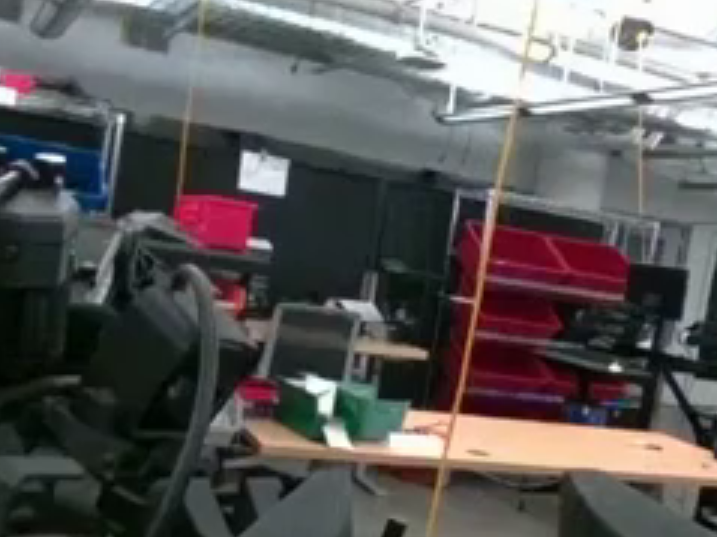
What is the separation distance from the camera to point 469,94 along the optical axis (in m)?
5.606

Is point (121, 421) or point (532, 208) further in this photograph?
point (532, 208)

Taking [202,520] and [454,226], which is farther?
[454,226]

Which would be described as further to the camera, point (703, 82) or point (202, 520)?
point (703, 82)

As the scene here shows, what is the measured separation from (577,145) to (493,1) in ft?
3.318

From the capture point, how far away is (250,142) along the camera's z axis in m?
5.240

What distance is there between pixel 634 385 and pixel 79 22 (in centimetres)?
347.4

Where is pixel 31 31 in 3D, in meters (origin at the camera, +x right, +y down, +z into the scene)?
(-1.723, -1.239, 5.211)

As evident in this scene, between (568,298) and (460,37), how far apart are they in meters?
1.551

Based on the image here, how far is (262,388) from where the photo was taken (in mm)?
2791

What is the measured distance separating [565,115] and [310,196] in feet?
5.292

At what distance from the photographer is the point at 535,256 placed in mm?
5367

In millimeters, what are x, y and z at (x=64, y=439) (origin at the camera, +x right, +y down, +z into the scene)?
(-103, 60, 337)

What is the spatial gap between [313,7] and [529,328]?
2090 millimetres

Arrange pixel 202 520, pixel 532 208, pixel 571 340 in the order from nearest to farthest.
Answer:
pixel 202 520, pixel 571 340, pixel 532 208

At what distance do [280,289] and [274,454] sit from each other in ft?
9.411

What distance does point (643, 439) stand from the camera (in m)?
3.406

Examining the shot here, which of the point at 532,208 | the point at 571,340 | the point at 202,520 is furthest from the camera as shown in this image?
the point at 532,208

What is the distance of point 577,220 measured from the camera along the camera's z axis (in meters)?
5.628

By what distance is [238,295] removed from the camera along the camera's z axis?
97.59 inches

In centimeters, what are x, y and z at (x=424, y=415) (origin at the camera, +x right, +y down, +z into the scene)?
(20.6, 46.3, 301.3)

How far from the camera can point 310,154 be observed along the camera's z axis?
208.82 inches

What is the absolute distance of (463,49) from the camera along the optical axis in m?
5.520
